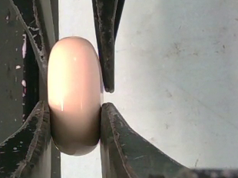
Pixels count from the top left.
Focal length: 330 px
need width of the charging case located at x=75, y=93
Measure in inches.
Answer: about 1in
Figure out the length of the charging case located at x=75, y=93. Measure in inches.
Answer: about 2in
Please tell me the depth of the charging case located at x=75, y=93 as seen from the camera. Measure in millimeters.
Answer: about 134mm
